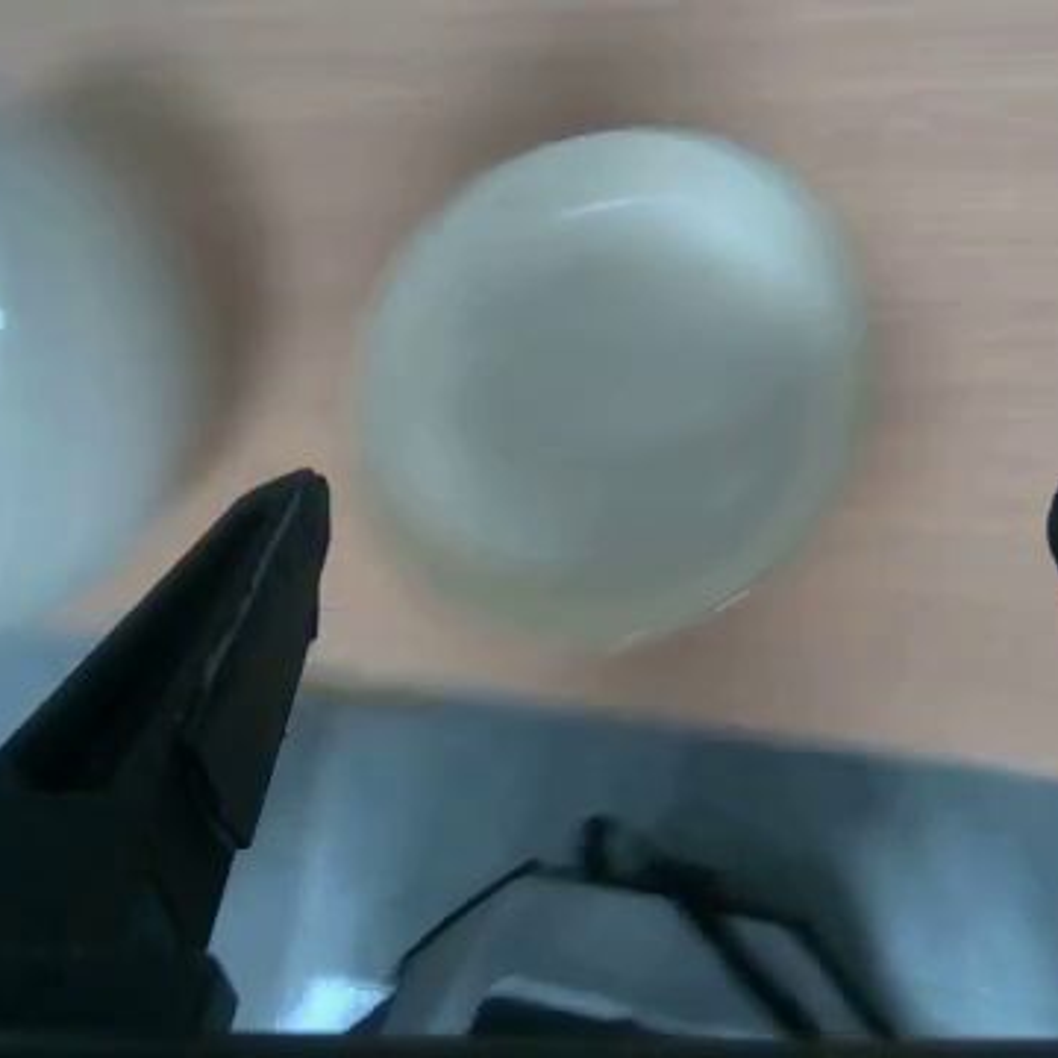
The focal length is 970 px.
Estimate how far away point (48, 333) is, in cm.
33.0
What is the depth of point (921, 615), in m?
0.245
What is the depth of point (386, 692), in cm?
27.7
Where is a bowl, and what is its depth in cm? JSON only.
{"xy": [615, 401], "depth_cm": 28.6}
